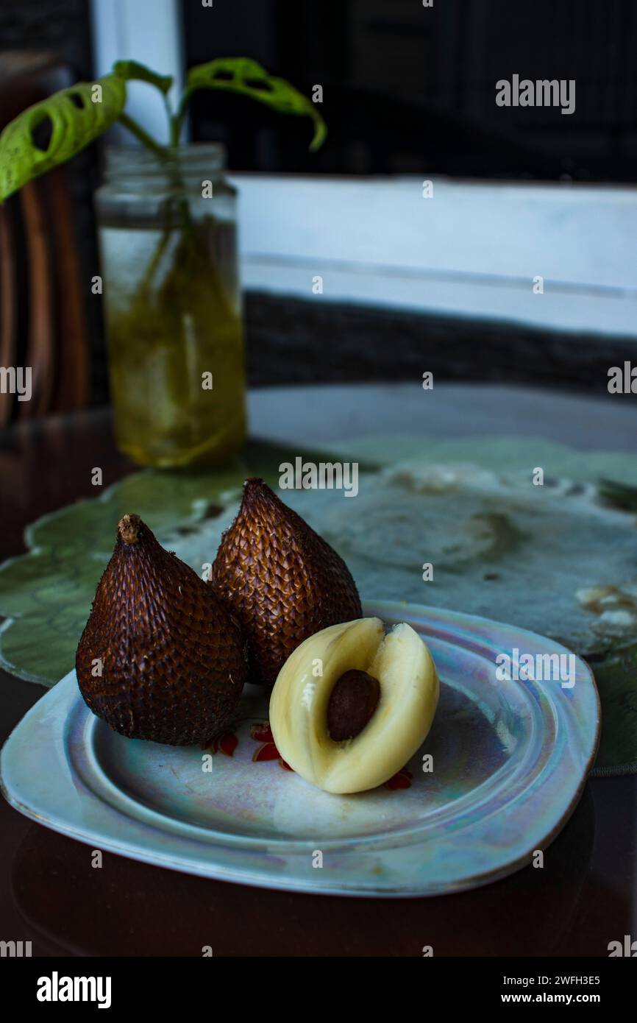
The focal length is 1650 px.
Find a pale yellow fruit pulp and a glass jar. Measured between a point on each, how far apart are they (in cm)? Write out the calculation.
Pale yellow fruit pulp: pixel (387, 720), depth ≈ 48.6 cm
Glass jar: pixel (172, 304), depth ≈ 73.2 cm
Difference in the image plane ≈ 17.6 cm
Depth difference = 73.2 − 48.6 = 24.6 cm
Straight-line distance = √(difference in the image plane² + depth difference²) = √(17.6² + 24.6²) = 30.2 cm
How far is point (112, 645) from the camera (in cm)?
50.2
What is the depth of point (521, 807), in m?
0.47
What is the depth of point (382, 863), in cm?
46.2
